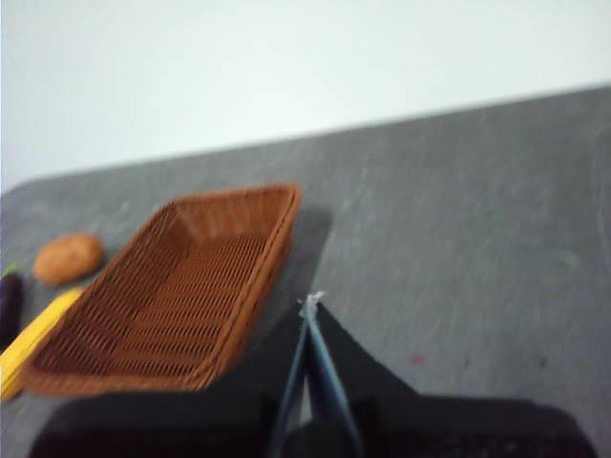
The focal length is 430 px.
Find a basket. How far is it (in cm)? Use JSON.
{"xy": [164, 320], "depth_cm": 44.3}
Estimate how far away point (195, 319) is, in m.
0.431
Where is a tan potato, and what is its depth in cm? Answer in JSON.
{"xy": [73, 255], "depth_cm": 53.7}
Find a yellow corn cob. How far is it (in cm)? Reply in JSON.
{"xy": [17, 352], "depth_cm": 42.1}
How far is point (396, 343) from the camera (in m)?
0.359
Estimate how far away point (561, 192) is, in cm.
46.4
